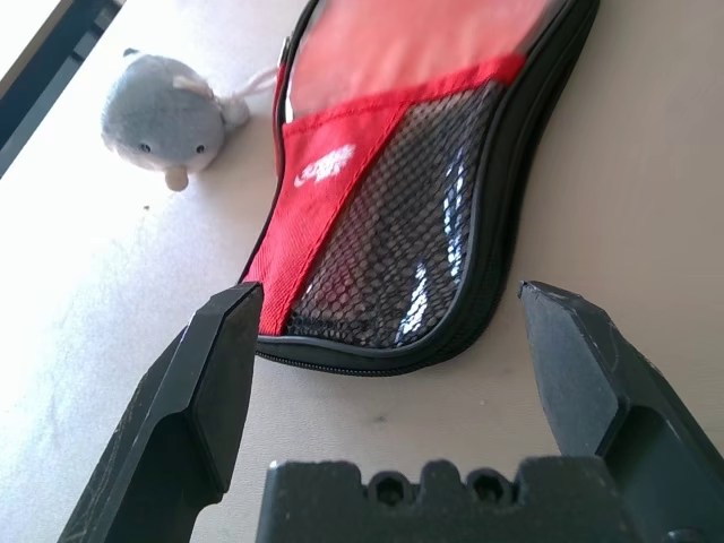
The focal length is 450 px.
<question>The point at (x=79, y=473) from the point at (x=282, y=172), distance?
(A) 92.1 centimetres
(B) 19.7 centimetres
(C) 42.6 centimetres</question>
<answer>B</answer>
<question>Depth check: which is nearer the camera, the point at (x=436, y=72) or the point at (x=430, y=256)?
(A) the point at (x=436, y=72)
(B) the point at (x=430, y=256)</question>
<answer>B</answer>
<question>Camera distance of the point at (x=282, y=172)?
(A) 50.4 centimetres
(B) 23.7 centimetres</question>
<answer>B</answer>
